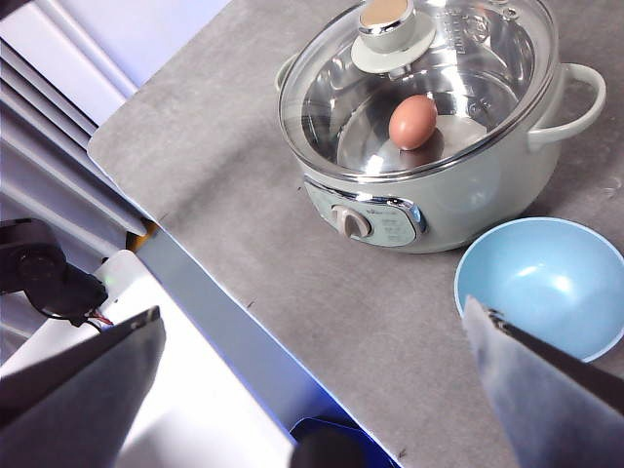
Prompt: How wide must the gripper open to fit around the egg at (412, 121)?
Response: about 1.8 in

